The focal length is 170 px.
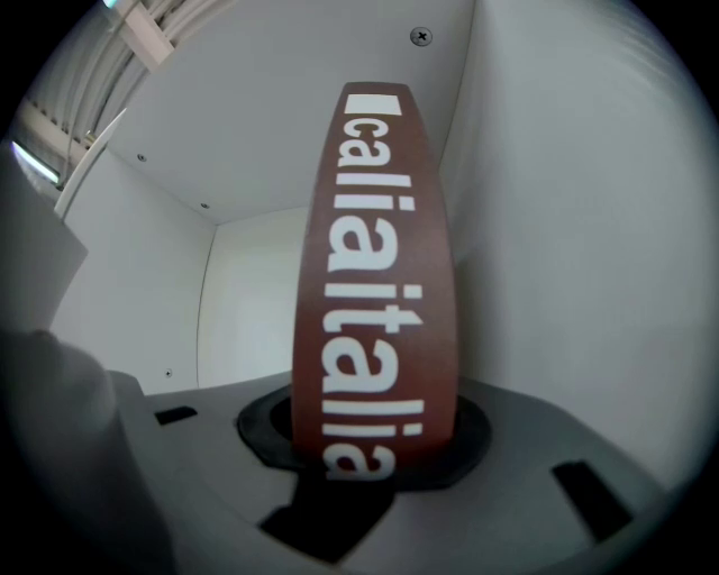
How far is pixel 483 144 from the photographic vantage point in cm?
7.8

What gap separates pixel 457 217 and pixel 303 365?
6.31 inches

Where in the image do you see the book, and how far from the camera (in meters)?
(376, 281), 0.056 meters

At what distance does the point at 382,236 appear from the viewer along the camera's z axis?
6.0 cm

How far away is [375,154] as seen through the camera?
7.0 cm

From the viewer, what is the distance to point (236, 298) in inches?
8.14

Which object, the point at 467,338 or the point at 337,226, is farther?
the point at 467,338

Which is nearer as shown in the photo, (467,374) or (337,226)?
(337,226)

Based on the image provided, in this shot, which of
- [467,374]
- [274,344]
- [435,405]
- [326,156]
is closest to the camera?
[435,405]

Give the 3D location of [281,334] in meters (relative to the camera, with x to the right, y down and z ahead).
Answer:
(-0.101, 0.061, 0.194)

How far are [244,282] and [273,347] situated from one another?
0.325ft

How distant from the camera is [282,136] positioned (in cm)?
12.6

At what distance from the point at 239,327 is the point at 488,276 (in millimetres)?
281

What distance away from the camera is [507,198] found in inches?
2.82

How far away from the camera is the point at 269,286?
0.666ft

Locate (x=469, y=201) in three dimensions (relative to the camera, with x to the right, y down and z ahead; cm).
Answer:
(8.3, -6.6, 11.4)

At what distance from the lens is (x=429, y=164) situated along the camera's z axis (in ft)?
0.225

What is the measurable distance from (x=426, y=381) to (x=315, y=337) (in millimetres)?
38
